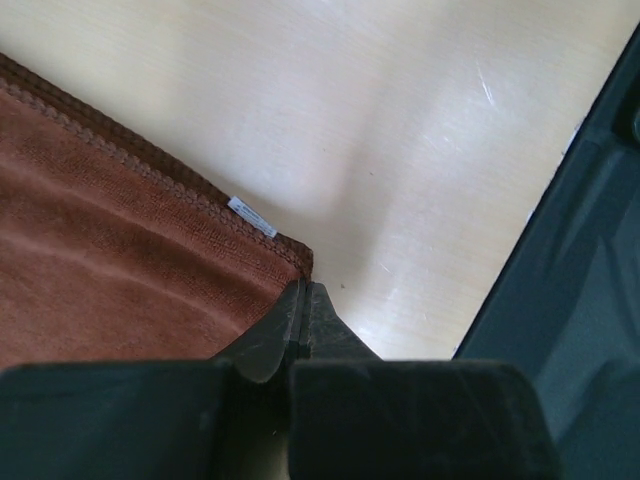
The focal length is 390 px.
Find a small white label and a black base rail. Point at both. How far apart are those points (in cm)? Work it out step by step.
Small white label: at (252, 215), depth ≈ 16.8 cm
Black base rail: at (580, 300), depth ≈ 17.2 cm
Offset across the image ≈ 14.9 cm
Depth offset = 17.2 − 16.8 = 0.4 cm
Straight-line distance = √(offset across the image² + depth offset²) = √(14.9² + 0.4²) = 14.9 cm
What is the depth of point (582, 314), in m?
0.173
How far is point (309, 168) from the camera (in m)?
0.165
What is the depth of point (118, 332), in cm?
18.0
